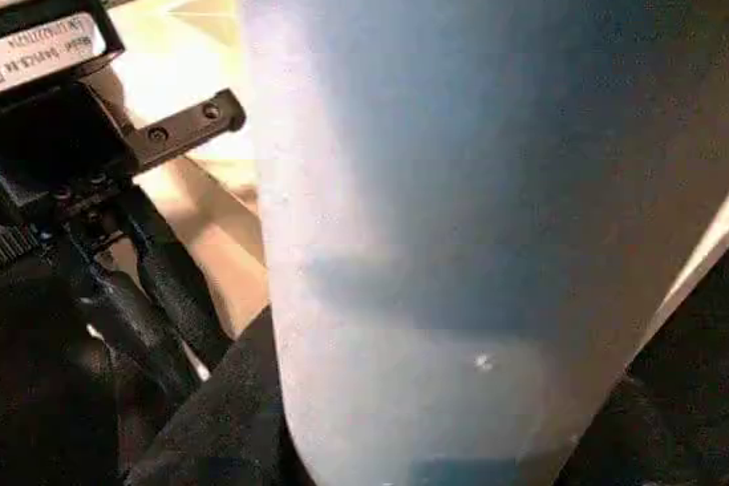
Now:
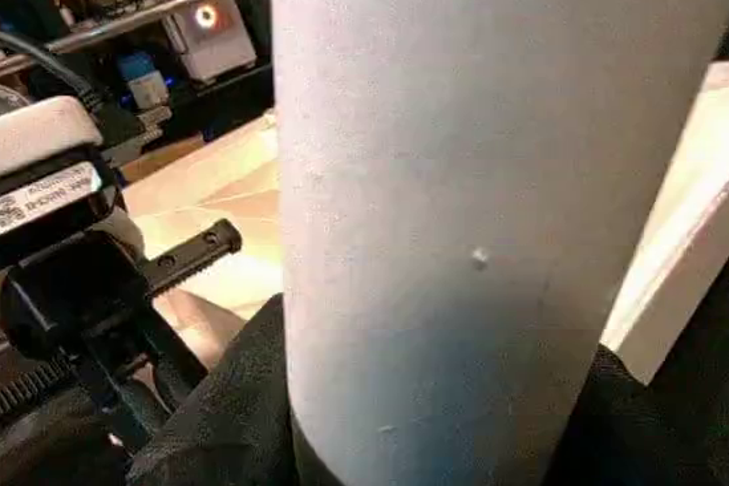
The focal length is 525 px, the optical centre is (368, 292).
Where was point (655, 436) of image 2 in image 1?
on the gripper
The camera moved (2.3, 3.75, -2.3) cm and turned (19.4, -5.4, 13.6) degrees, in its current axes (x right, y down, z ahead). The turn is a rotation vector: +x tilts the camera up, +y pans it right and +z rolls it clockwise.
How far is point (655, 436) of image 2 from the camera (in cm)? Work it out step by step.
Same point in image 1: it moves with the camera, so can't triangulate
Estimated depth ≈ 6.7 cm
